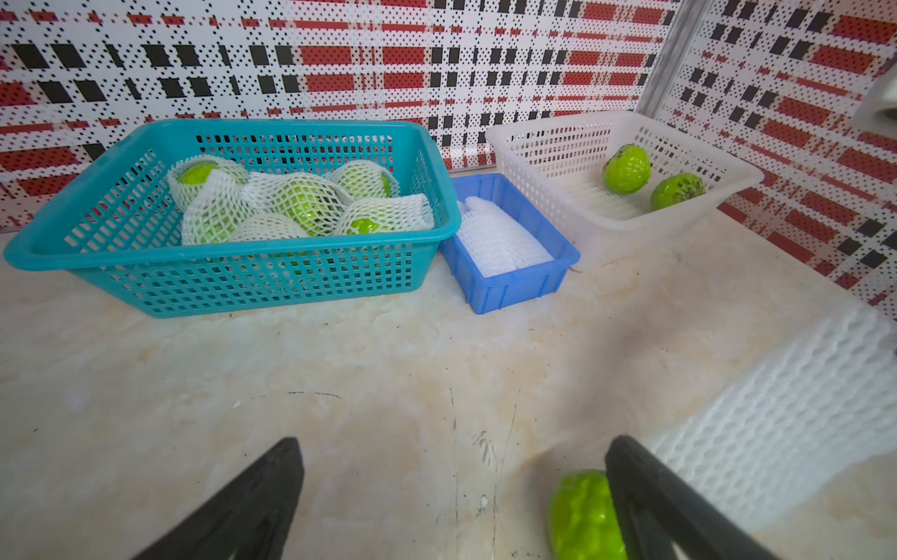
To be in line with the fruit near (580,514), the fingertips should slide 7.9 centimeters right.
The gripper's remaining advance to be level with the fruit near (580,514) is 5.1 centimeters.
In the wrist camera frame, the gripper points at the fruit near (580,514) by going down.
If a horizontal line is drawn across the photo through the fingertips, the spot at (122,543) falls below it.
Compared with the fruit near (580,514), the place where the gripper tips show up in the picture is higher.
